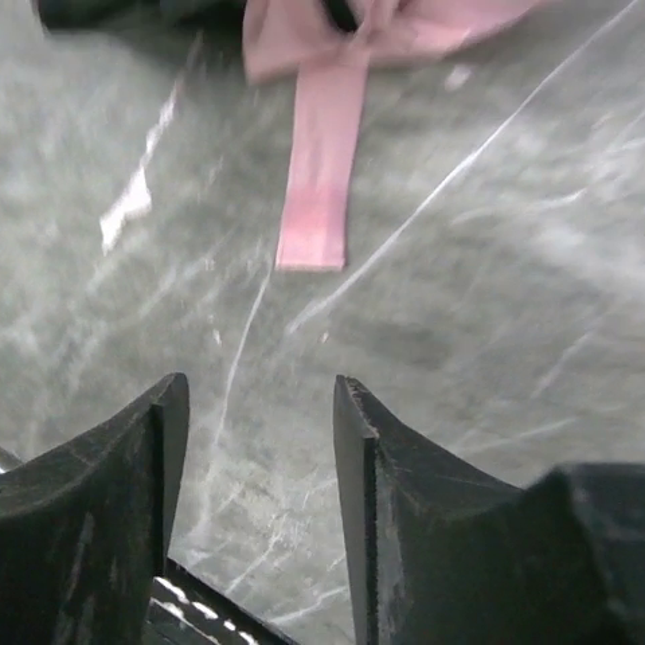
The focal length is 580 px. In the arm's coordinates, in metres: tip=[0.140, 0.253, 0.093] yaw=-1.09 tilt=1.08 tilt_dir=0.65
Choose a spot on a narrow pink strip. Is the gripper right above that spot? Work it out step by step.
Narrow pink strip: at (329, 81)
Where the gripper would land: (334, 404)
Gap right in the image ≈ 0.001 m
Gap up in the image ≈ 0.135 m
Image right, in the arm's axes = (cos(yaw), sin(yaw)) = (cos(-1.09), sin(-1.09)) = (0.462, -0.887)
Image up, in the arm's axes = (-sin(yaw), cos(yaw)) = (0.887, 0.462)
Move = gap right · image right + gap up · image up = 0.001 · (0.462, -0.887) + 0.135 · (0.887, 0.462) = (0.120, 0.061) m
Target = tip + move = (0.140, 0.253) + (0.120, 0.061) = (0.260, 0.314) m
Distance to move = √(0.120² + 0.061²) = 0.135 m
Lined up (within 0.02 m)? 0.135 ≥ 0.02, so no
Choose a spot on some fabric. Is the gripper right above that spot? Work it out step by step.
Fabric: at (413, 30)
Where the gripper would land: (334, 404)
Gap right in the image ≈ 0.039 m
Gap up in the image ≈ 0.129 m
Image right, in the arm's axes = (cos(yaw), sin(yaw)) = (cos(-1.09), sin(-1.09)) = (0.462, -0.887)
Image up, in the arm's axes = (-sin(yaw), cos(yaw)) = (0.887, 0.462)
Move = gap right · image right + gap up · image up = 0.039 · (0.462, -0.887) + 0.129 · (0.887, 0.462) = (0.132, 0.025) m
Target = tip + move = (0.140, 0.253) + (0.132, 0.025) = (0.272, 0.278) m
Distance to move = √(0.132² + 0.025²) = 0.134 m
Lined up (within 0.02 m)? 0.134 ≥ 0.02, so no
